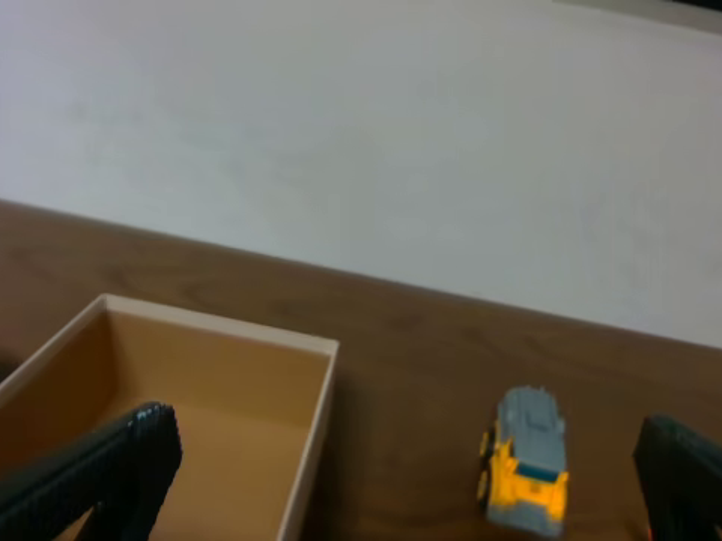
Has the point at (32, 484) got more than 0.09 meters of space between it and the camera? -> no
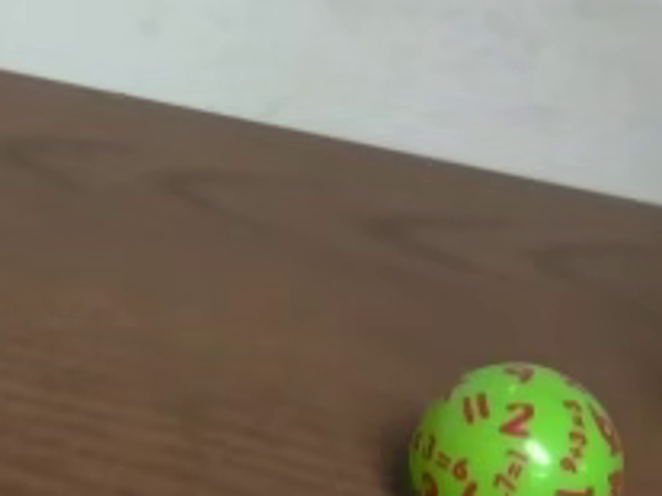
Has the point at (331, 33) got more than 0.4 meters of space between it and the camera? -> yes
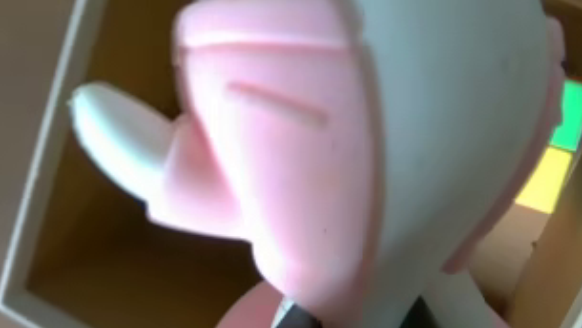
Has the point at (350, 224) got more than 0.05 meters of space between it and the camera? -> yes
